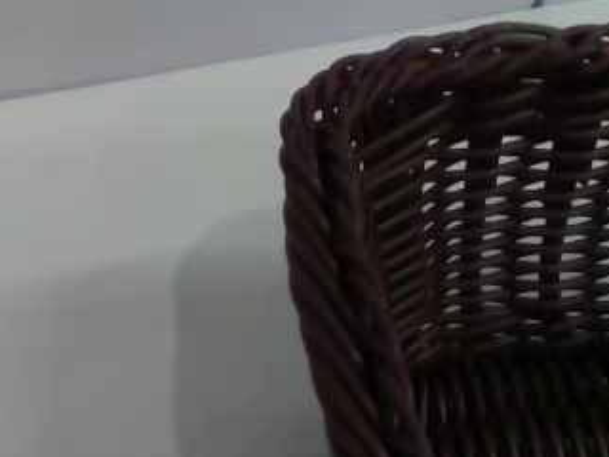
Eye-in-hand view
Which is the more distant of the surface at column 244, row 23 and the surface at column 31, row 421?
It's the surface at column 244, row 23.
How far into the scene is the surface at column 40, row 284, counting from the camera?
I'd estimate 402 mm.
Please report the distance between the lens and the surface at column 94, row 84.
463 mm.
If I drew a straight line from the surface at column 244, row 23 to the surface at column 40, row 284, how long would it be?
Around 140 mm, point to point.
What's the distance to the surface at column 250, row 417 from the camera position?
It's 380 mm away.
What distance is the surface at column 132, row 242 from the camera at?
Roughly 417 mm.
